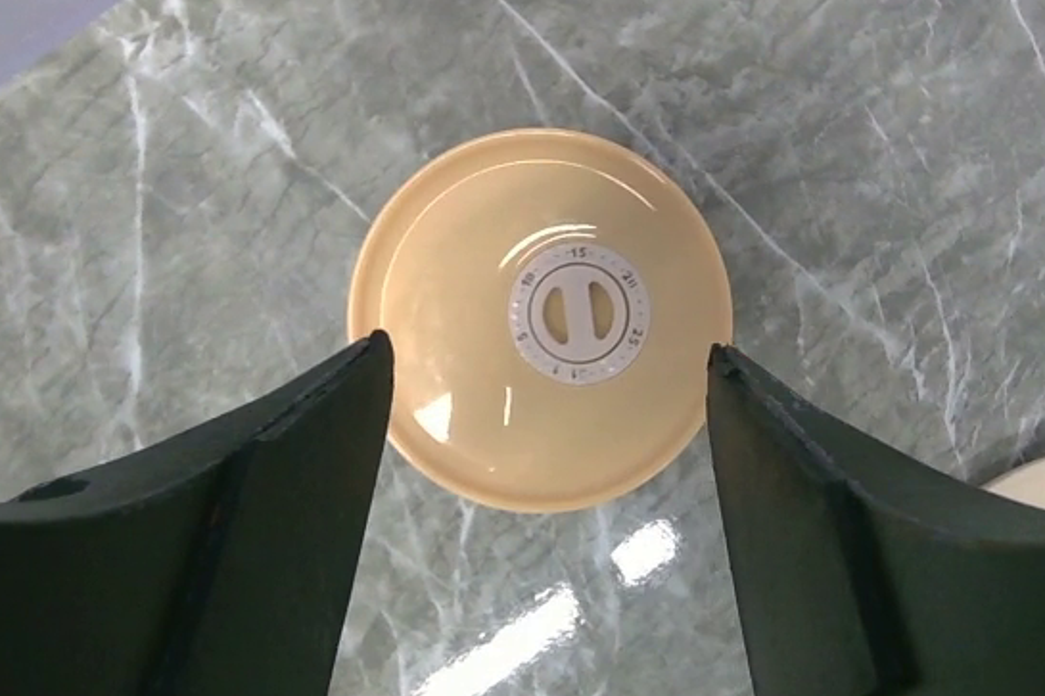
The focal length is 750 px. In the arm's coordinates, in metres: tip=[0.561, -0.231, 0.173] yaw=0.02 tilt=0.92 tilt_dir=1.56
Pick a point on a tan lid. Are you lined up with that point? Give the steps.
Tan lid: pixel (539, 275)
Where the gripper would land if lowered straight down: (549, 336)
Offset right in the picture ≈ -0.004 m
Offset up in the picture ≈ 0.018 m
Picture right, in the arm's axes = (cos(yaw), sin(yaw)) = (cos(0.02), sin(0.02)) = (1.000, 0.020)
Picture up, in the arm's axes = (-sin(yaw), cos(yaw)) = (-0.020, 1.000)
Move = offset right · picture right + offset up · picture up = -0.004 · (1.000, 0.020) + 0.018 · (-0.020, 1.000) = (-0.004, 0.018) m
Goal = tip + move = (0.561, -0.231) + (-0.004, 0.018) = (0.557, -0.213) m
Distance to move = √((-0.004)² + 0.018²) = 0.018 m
Lined up (within 0.02 m)? 0.018 < 0.02, so yes
